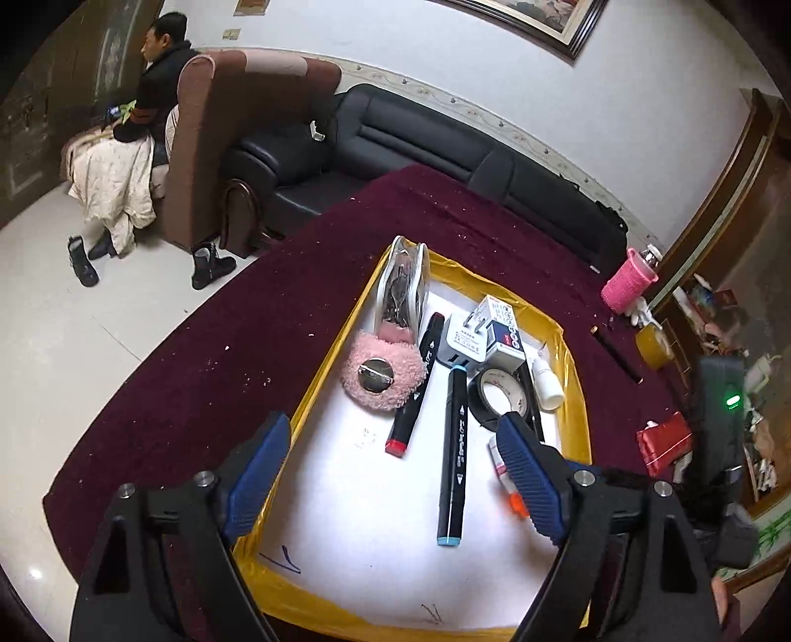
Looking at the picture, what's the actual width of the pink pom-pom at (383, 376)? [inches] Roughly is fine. roughly 2 in
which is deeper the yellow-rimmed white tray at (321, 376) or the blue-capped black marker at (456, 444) The blue-capped black marker is more distant.
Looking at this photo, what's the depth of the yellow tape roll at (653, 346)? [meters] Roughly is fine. Looks like 0.49 m.
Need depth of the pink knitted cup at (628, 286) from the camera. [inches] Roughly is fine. Approximately 21 in.
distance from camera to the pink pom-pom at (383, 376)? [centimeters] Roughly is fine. 20 cm, roughly.
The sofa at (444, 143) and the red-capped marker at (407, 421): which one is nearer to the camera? The red-capped marker is the nearer one.
